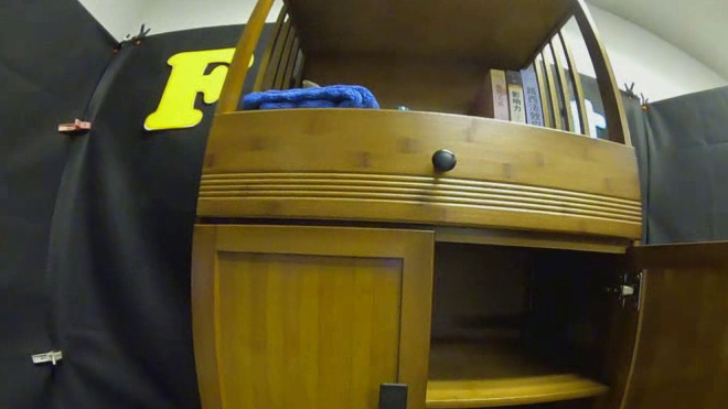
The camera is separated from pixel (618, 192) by 14 inches.
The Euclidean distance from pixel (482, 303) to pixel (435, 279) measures 5 inches.
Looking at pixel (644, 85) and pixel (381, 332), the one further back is pixel (644, 85).
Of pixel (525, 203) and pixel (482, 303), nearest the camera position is pixel (525, 203).
